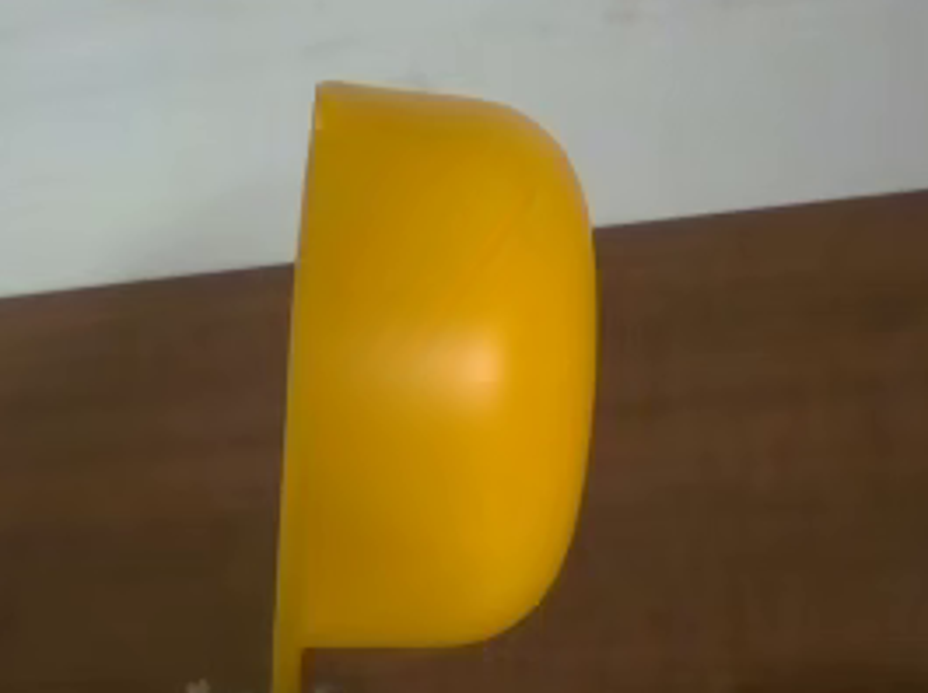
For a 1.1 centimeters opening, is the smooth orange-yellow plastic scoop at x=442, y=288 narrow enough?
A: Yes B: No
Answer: B
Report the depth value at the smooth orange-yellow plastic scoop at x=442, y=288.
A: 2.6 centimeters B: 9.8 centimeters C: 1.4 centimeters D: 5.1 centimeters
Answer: B
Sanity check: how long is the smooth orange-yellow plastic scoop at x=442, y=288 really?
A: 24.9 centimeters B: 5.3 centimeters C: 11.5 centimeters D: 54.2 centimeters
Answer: B
